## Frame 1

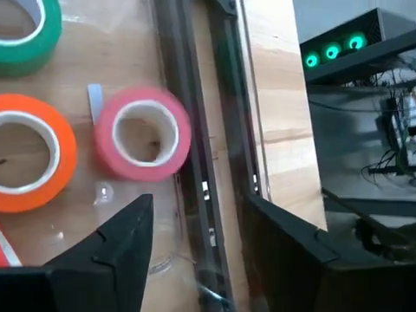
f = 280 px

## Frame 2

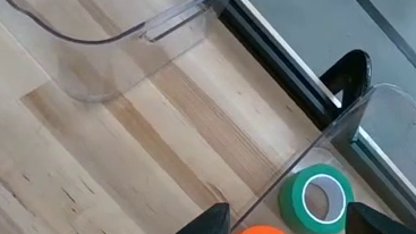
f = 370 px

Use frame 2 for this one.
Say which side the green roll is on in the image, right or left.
right
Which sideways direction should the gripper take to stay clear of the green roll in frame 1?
right
